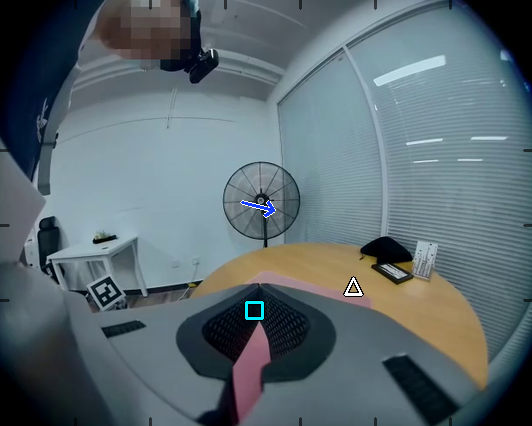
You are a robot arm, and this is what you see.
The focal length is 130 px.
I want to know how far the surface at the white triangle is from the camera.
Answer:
Around 35.5 cm.
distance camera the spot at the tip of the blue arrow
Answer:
Maybe 126.8 cm.
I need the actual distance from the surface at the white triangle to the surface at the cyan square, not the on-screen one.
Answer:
Around 43.8 cm, point to point.
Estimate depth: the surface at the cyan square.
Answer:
8.9 cm.
